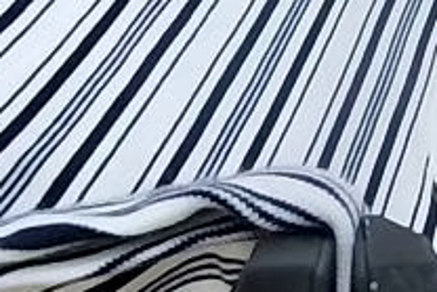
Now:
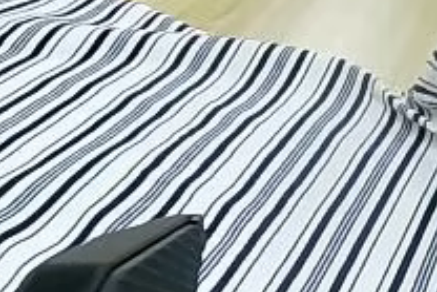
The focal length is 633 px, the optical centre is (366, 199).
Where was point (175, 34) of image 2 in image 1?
out of view
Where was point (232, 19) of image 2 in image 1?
out of view
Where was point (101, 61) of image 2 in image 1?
out of view
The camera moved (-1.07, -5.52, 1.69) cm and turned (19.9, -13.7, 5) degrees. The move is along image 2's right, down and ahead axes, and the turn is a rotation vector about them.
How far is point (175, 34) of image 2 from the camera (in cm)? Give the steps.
Match in image 1: out of view, so can't triangulate
Estimated depth ≈ 30.4 cm
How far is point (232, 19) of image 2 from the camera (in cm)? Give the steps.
Match in image 1: out of view, so can't triangulate
Estimated depth ≈ 33.0 cm
